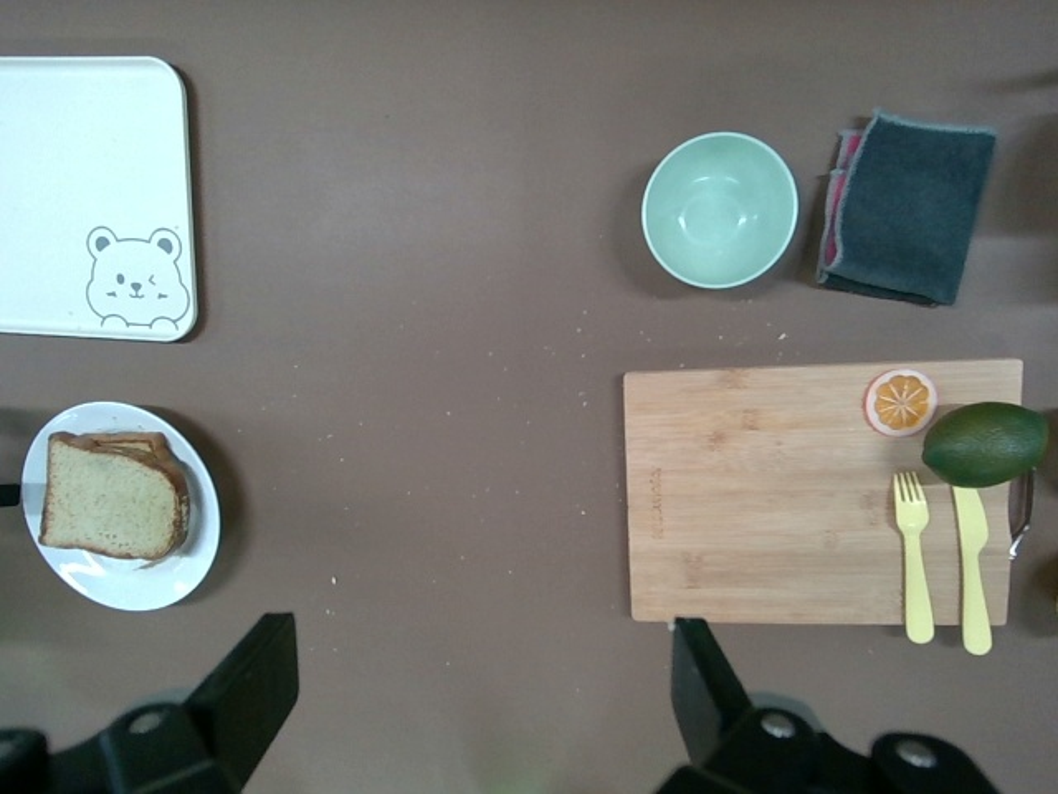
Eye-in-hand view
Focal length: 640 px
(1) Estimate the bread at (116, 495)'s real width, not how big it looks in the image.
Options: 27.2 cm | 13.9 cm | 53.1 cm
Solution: 13.9 cm
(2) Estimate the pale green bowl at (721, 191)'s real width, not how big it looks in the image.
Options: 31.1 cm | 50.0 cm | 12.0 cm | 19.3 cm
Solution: 12.0 cm
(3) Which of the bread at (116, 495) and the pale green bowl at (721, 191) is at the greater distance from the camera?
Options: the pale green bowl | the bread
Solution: the bread
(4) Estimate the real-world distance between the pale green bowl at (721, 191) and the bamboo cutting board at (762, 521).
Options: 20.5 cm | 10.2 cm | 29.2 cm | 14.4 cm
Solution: 29.2 cm
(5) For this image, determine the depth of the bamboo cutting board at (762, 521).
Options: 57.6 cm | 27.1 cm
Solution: 57.6 cm
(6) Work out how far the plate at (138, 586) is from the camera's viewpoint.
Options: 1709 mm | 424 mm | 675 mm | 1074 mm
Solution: 675 mm
